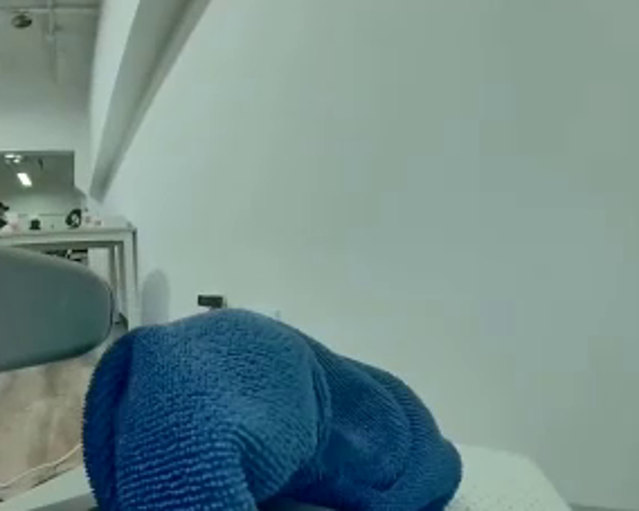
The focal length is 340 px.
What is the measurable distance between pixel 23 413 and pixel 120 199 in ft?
6.342

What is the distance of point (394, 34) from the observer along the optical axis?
1.543ft

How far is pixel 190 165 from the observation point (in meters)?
1.096

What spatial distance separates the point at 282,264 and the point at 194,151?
0.603 m

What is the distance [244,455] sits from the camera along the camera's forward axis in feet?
0.228

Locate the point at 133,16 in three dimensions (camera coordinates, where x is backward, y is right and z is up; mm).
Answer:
(-1078, -606, 946)

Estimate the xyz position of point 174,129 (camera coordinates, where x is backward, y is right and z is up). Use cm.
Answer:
(-121.5, -51.5, 50.0)

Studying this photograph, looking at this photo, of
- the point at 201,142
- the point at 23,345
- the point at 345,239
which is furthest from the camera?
the point at 201,142

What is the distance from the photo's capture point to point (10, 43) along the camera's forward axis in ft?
8.255

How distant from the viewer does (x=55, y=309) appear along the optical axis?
5.7cm

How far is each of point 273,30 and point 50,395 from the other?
4.596 ft

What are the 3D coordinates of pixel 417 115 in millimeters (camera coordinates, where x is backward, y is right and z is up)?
(-455, 129, 176)

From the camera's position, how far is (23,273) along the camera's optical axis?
0.166 ft

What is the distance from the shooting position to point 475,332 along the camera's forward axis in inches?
15.30

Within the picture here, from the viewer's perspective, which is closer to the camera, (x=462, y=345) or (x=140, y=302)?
(x=462, y=345)

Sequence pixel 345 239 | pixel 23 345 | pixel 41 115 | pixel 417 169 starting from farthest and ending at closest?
pixel 41 115, pixel 345 239, pixel 417 169, pixel 23 345

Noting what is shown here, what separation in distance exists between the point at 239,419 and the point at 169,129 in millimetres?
1429

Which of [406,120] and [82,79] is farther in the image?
[82,79]

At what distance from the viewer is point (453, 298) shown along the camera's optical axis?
0.414 metres

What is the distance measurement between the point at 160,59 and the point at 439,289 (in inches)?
60.67

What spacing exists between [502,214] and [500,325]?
0.368ft

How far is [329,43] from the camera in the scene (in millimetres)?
568
